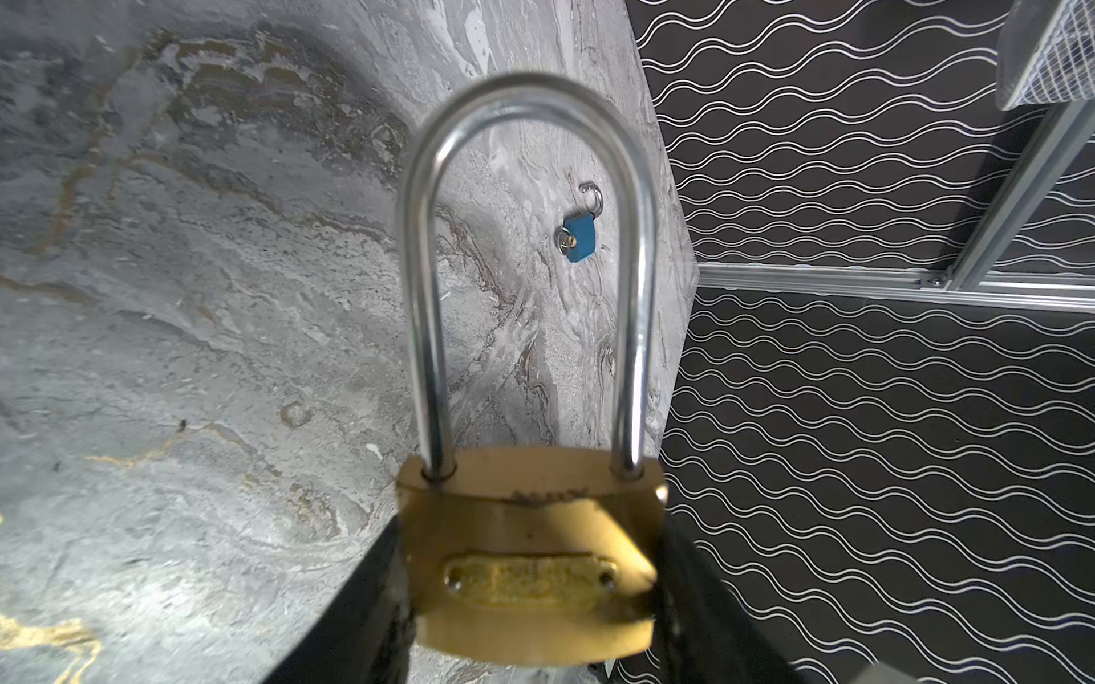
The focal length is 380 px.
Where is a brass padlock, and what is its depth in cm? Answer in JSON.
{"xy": [530, 528], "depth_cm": 7.4}
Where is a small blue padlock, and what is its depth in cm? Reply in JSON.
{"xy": [575, 238], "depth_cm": 35.5}
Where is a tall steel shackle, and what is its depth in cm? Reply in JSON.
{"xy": [515, 96], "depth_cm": 6.2}
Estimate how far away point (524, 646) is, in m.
0.079
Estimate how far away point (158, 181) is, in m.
0.135
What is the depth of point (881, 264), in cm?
66.5
